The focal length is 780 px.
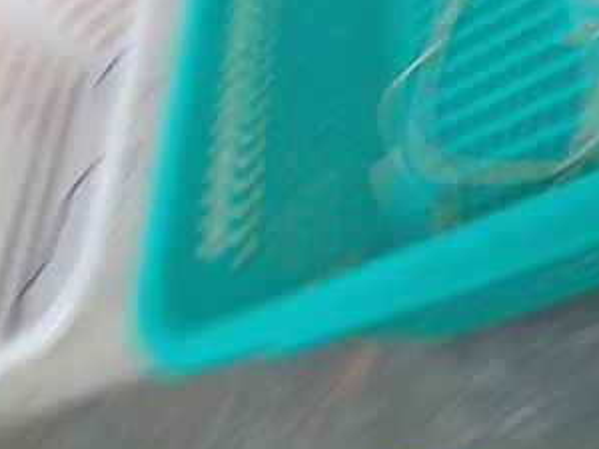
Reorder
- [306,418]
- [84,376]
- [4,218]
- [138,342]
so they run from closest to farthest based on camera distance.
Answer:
[138,342] < [306,418] < [84,376] < [4,218]

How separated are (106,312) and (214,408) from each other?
9.6 centimetres

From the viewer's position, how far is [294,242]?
0.292 metres

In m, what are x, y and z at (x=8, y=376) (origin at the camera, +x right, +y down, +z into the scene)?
(-0.107, 0.057, 0.317)

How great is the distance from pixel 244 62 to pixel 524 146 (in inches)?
4.54

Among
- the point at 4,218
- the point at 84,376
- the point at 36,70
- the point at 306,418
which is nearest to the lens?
the point at 306,418

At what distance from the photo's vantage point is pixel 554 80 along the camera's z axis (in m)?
0.299

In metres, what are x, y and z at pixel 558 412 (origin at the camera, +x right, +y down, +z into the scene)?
(0.085, 0.062, 0.249)

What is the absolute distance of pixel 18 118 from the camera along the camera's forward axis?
57.8 centimetres

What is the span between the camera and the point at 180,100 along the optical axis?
293 mm

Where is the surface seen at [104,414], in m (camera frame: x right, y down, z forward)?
(-0.102, 0.102, 0.445)

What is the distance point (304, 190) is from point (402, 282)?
0.432 feet

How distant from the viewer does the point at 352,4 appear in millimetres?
371

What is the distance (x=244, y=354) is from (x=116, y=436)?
0.797ft

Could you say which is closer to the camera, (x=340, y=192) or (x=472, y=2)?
(x=340, y=192)

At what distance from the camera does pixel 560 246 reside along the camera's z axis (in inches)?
5.98

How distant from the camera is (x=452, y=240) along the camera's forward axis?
170mm

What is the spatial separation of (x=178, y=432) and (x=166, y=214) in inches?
6.38

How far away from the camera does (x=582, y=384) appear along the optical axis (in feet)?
0.808

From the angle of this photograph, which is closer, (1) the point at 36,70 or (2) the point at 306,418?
(2) the point at 306,418

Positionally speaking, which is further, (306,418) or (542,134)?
(306,418)

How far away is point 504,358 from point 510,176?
7.1cm

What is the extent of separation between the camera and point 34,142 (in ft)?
1.890
